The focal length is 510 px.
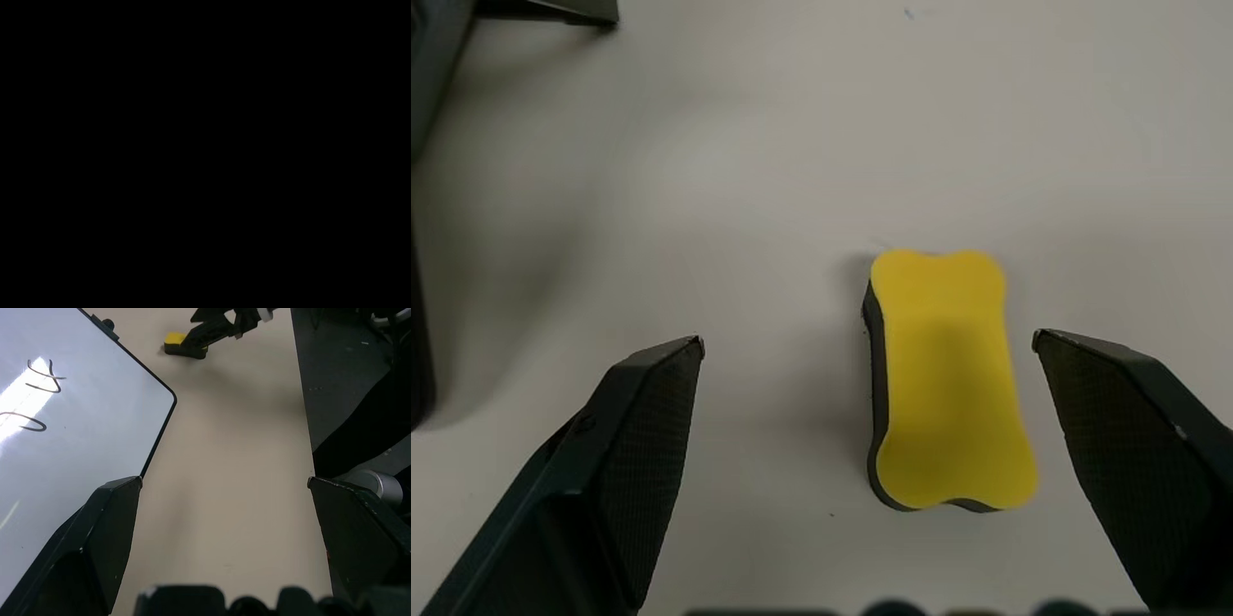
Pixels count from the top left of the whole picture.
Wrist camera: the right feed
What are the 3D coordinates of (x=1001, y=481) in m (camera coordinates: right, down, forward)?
(0.045, 0.043, 0.123)

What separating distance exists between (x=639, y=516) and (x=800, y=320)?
9.3 centimetres

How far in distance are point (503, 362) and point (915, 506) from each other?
4.74 inches

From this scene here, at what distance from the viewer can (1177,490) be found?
65 millimetres

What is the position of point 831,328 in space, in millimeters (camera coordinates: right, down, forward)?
(5, 7, 160)

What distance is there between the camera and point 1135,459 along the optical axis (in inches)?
2.87

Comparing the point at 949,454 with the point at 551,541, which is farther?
the point at 949,454

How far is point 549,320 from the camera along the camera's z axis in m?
0.150

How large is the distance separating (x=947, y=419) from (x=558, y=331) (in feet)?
0.372

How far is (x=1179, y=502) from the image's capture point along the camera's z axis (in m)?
0.065

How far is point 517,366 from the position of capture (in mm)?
145

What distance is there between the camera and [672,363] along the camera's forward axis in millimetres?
87

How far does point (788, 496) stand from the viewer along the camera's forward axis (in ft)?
0.446

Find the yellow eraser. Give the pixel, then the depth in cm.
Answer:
(949, 378), 13.4 cm

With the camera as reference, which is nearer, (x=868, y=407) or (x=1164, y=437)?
(x=1164, y=437)

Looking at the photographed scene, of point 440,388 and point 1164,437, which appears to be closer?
point 1164,437

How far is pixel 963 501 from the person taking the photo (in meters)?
0.125
